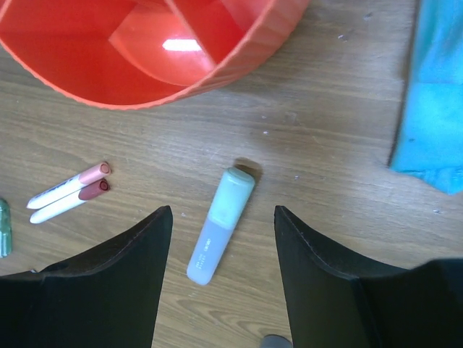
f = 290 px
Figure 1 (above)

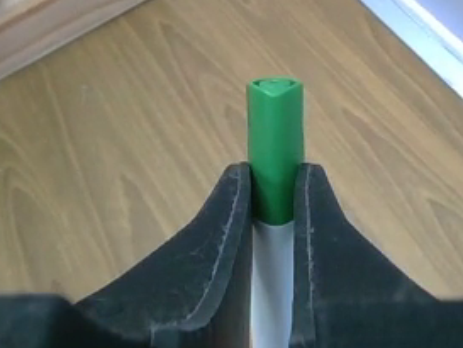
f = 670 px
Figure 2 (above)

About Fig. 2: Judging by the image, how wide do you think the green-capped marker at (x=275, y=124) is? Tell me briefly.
Around 0.5 in across.

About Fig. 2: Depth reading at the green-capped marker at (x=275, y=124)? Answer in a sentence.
The camera is 5.3 in from the green-capped marker at (x=275, y=124).

